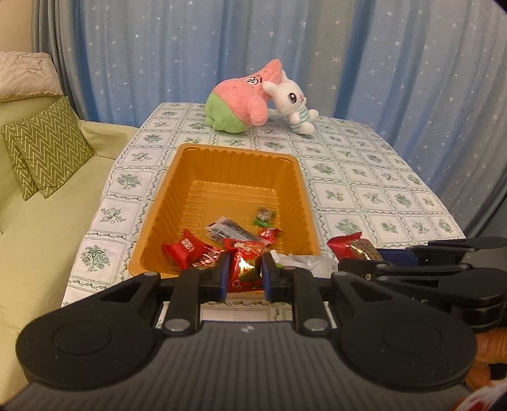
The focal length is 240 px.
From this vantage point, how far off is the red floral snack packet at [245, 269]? 14.4 cm.
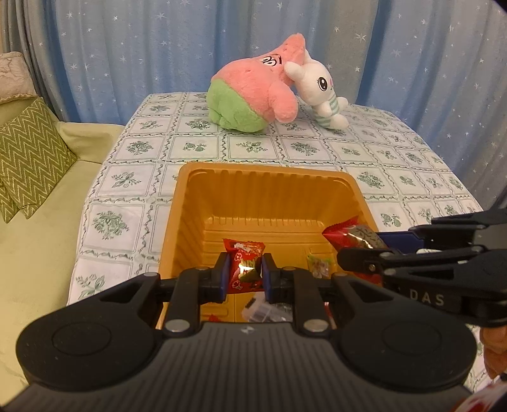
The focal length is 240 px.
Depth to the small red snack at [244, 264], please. 14.7 cm.
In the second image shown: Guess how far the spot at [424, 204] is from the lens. 35.4 cm.
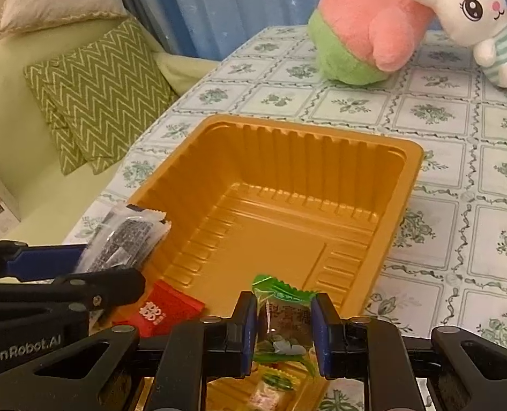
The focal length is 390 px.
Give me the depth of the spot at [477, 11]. 38.0 cm.
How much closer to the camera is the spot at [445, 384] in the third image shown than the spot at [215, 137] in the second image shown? 35.6 cm.
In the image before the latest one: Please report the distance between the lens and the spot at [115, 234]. 25.9 cm.
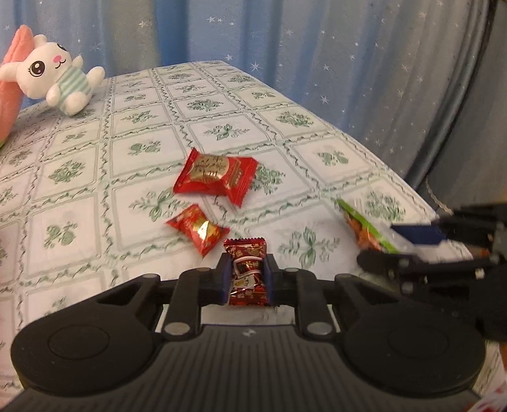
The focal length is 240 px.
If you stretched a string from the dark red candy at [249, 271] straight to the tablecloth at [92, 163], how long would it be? 21.6 cm.
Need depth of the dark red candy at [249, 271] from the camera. 14.6 cm.
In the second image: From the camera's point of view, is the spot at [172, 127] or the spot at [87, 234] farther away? The spot at [172, 127].
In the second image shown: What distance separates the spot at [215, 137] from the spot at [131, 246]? 25.9 cm.
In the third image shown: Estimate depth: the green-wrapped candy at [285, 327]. 12.8 cm.
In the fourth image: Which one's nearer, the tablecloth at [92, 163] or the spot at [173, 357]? The spot at [173, 357].
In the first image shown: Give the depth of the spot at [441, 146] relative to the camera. 77.3 cm.
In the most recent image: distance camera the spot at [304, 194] 23.0 cm.
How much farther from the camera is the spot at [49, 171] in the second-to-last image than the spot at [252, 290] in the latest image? 107.7 cm.
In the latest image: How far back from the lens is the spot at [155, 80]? 42.1 cm.
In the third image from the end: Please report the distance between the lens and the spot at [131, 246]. 25.2 cm.
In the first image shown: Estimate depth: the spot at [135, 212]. 36.1 cm.
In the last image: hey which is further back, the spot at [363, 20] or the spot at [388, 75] The spot at [388, 75].
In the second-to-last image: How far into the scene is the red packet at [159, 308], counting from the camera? 29.6 cm.
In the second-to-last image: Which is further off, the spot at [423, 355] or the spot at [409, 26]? The spot at [409, 26].
